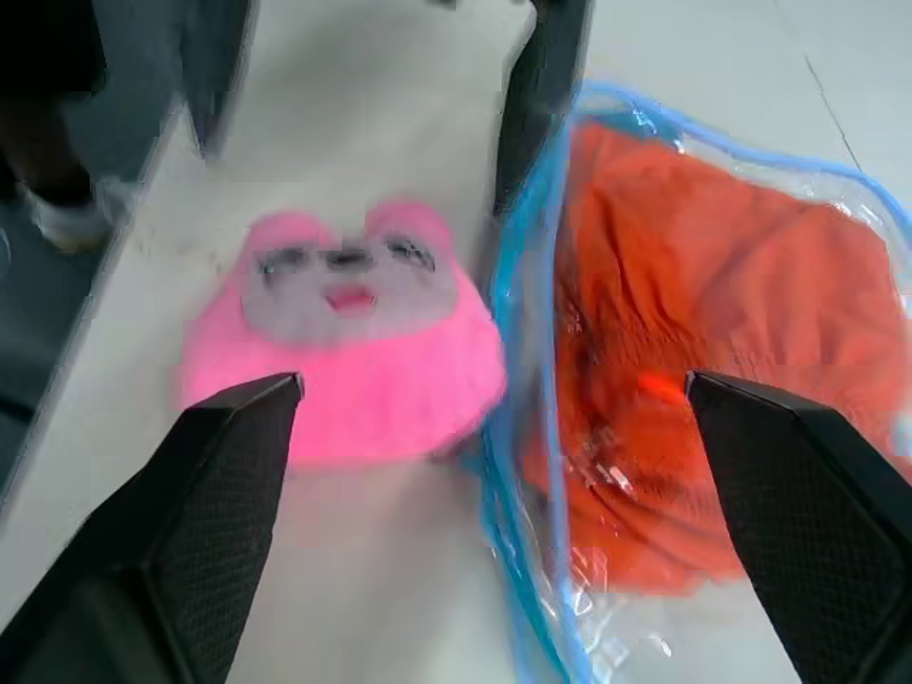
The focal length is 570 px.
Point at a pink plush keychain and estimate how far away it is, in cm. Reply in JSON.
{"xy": [385, 328], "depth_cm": 15.0}
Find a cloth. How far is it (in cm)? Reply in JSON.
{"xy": [691, 267], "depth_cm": 23.0}
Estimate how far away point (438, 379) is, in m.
0.154
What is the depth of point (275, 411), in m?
0.091
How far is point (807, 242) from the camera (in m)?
0.255
